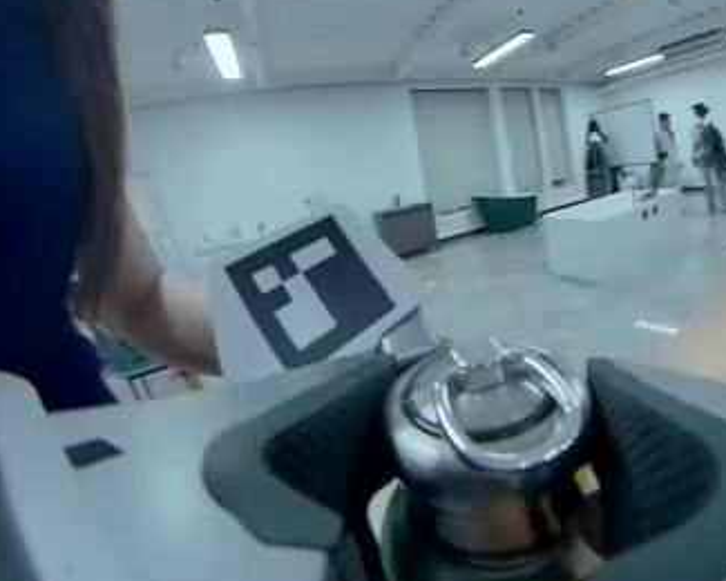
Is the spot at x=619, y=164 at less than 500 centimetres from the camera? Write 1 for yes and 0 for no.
1

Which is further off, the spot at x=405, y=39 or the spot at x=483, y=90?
The spot at x=483, y=90.

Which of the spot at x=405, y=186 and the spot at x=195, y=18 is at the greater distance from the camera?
The spot at x=405, y=186.

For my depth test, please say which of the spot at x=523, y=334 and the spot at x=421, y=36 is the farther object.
The spot at x=421, y=36.

